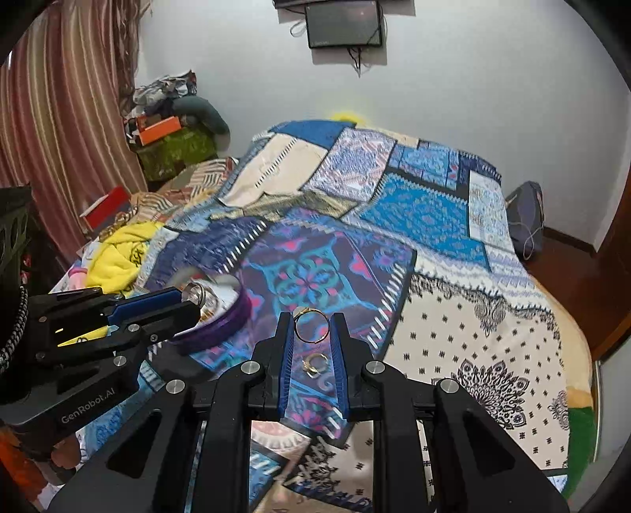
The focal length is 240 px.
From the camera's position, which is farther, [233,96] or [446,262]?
[233,96]

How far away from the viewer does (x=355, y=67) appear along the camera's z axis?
988mm

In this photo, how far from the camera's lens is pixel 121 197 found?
952 millimetres

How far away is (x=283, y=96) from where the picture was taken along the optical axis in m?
1.24

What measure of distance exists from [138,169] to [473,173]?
1.98 meters

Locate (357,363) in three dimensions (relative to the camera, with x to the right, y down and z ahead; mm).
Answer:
(18, 36, 79)

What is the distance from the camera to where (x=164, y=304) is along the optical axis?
5.81 inches

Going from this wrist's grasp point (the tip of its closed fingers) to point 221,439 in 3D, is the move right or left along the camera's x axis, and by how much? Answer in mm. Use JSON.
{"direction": "left", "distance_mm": 23}

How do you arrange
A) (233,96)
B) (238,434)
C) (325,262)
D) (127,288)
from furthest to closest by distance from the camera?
(233,96) > (127,288) > (325,262) > (238,434)

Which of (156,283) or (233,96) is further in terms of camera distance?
(233,96)

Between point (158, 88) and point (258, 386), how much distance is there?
6.161 ft

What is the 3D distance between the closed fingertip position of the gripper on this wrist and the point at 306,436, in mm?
112

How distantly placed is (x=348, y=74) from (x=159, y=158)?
1282 millimetres

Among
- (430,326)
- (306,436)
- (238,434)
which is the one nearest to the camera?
(238,434)

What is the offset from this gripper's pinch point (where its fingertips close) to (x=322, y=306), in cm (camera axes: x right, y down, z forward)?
(1.4, 1.0, 11.8)

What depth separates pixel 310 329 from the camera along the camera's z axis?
237 millimetres

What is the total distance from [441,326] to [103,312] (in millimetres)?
292

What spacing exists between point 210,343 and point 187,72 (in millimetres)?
1844

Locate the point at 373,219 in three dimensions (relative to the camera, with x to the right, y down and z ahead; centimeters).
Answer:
(11.1, -7.0, 39.8)

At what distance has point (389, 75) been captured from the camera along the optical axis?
37.66 inches

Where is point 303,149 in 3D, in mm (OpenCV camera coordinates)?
(-11, -309, 625)

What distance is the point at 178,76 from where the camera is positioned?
111.4 centimetres

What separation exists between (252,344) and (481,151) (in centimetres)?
148.2

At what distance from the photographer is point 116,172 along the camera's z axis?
128.6 centimetres

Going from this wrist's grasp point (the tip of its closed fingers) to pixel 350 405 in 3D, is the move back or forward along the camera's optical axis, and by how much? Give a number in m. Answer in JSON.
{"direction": "back", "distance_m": 0.066}

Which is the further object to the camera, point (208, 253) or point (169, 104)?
point (169, 104)

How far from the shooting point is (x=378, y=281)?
25.9 cm
